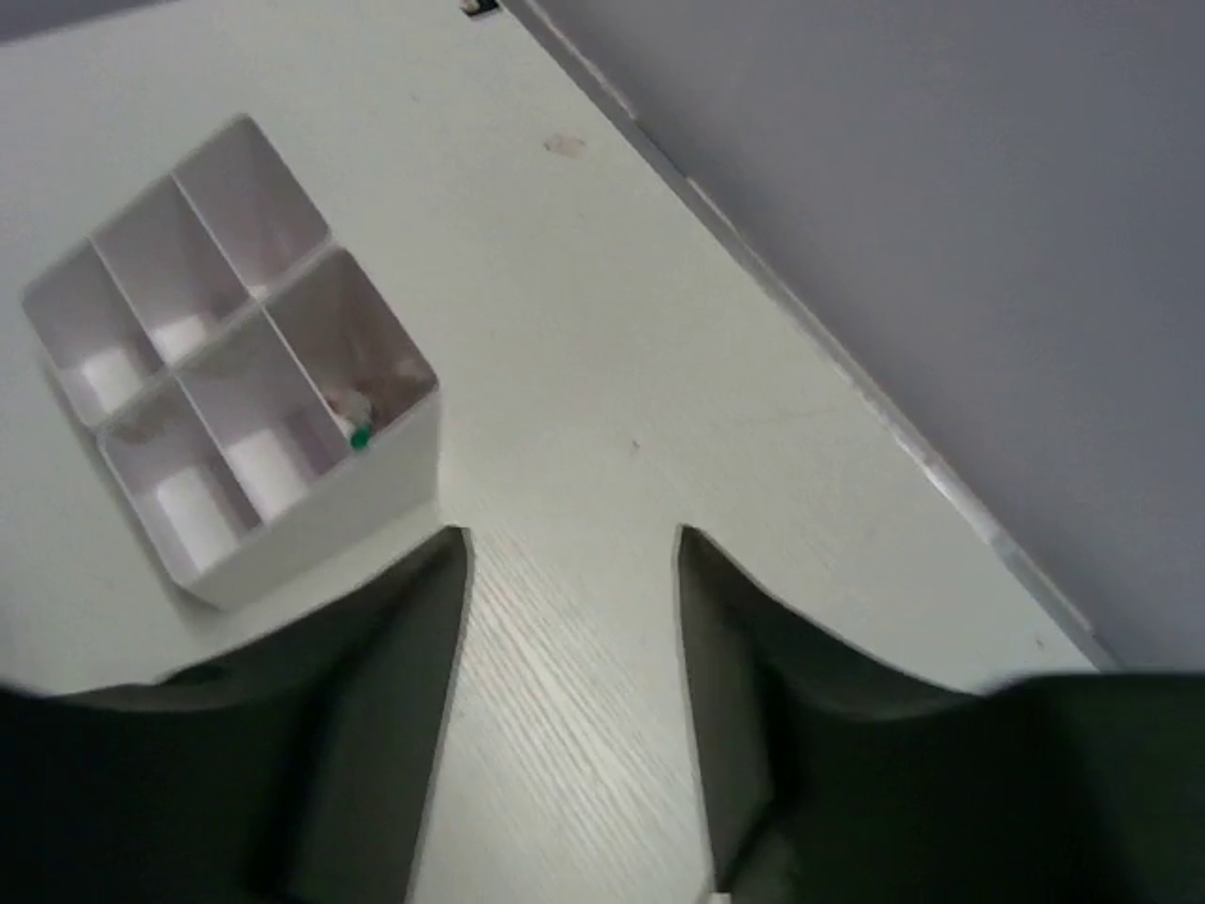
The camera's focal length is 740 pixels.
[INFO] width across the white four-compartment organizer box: 162 millimeters.
